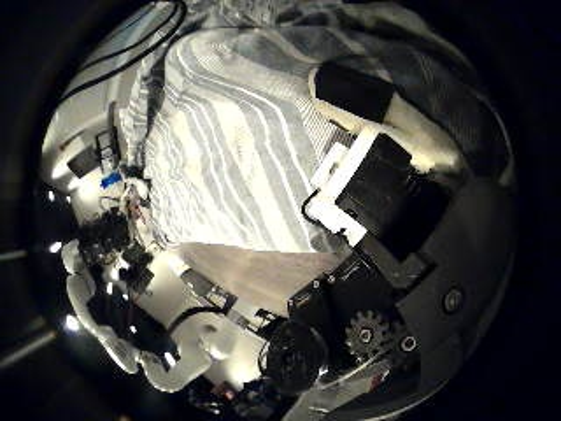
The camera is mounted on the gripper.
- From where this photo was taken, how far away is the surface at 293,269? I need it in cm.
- Maybe 15 cm.
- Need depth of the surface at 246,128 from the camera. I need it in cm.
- Approximately 8 cm.
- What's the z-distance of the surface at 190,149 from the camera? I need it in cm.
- It's roughly 11 cm from the lens.
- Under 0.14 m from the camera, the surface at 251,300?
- no
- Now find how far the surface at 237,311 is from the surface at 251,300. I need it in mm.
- That's roughly 199 mm.
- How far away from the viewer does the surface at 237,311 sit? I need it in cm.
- Close to 42 cm.
